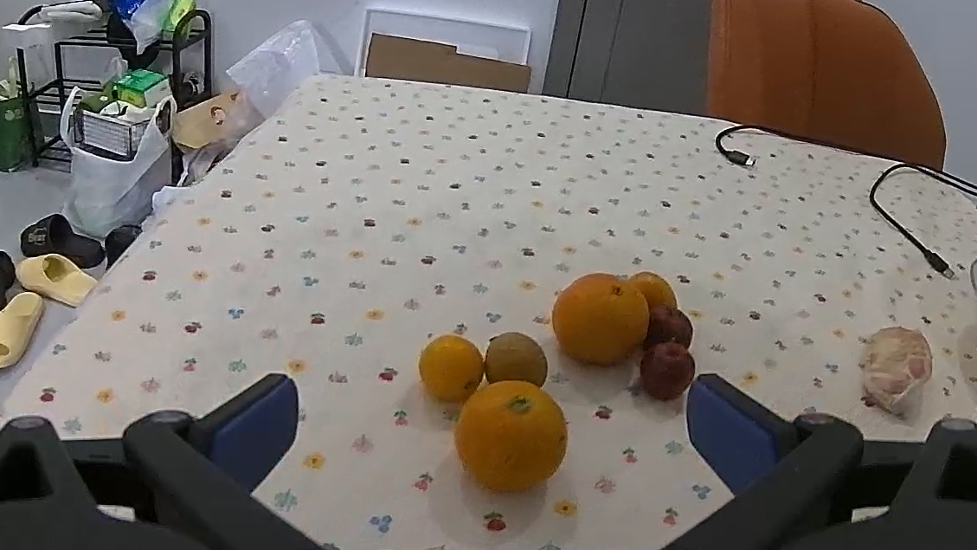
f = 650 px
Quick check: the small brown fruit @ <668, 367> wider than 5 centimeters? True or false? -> False
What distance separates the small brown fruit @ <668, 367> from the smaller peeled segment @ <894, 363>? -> 13.2 centimeters
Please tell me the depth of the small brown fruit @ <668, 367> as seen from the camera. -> 25.8 centimeters
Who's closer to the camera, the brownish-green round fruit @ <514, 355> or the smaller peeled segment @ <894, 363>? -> The brownish-green round fruit
